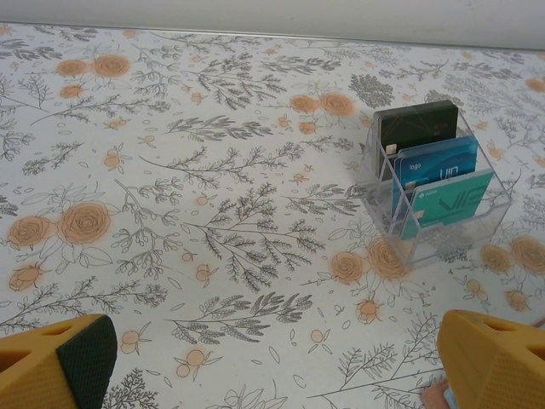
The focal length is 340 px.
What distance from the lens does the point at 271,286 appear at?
0.884 ft

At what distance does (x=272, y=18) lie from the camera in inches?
19.40

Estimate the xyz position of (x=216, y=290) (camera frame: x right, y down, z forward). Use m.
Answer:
(-0.041, 0.067, 0.262)

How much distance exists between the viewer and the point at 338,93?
408 mm

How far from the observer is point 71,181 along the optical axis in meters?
0.295

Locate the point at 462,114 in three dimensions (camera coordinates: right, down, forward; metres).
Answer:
(0.245, -0.114, 0.420)

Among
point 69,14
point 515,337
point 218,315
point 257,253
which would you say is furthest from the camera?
point 69,14

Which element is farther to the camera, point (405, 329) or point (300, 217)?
point (300, 217)

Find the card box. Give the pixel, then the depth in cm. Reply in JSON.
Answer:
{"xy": [430, 179], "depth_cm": 29.2}

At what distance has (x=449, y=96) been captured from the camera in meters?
0.436

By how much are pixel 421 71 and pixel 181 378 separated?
46.6 cm

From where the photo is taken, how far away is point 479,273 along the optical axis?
0.301 meters

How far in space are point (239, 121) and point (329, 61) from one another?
0.168m

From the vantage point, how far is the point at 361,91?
0.415 metres

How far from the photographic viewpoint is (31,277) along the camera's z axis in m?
0.248

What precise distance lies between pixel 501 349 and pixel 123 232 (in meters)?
0.268

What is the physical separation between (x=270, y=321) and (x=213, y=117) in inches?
8.60

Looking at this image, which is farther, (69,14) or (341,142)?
(69,14)
